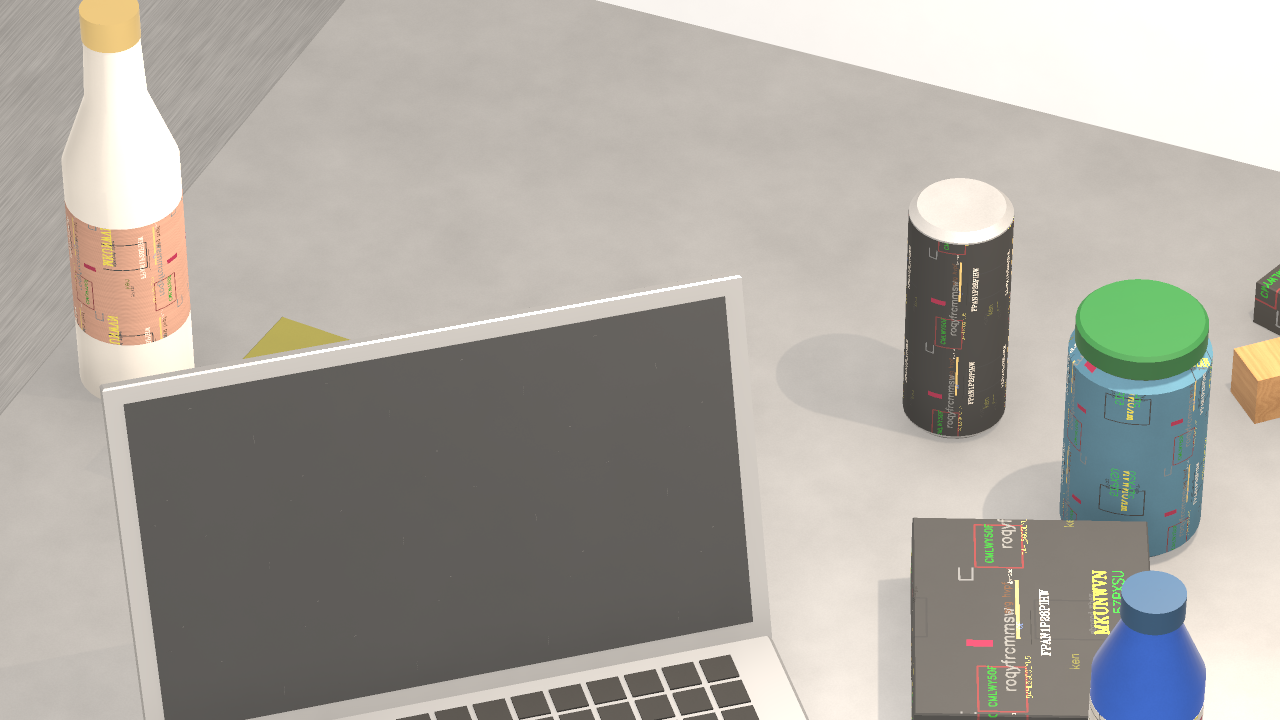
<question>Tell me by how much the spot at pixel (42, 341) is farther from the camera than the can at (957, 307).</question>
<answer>1.38 m more distance.</answer>
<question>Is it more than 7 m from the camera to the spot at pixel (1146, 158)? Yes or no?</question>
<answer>no</answer>
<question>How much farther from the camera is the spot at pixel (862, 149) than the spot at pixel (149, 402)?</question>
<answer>0.46 m behind.</answer>
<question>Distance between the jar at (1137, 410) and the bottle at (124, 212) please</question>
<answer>0.52 m</answer>
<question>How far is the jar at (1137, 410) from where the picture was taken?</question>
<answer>Maybe 2.76 m.</answer>
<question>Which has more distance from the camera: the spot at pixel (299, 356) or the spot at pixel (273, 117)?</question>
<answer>the spot at pixel (273, 117)</answer>
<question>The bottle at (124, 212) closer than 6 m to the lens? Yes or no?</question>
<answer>yes</answer>
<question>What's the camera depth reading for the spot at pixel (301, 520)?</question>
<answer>2.68 m or so.</answer>
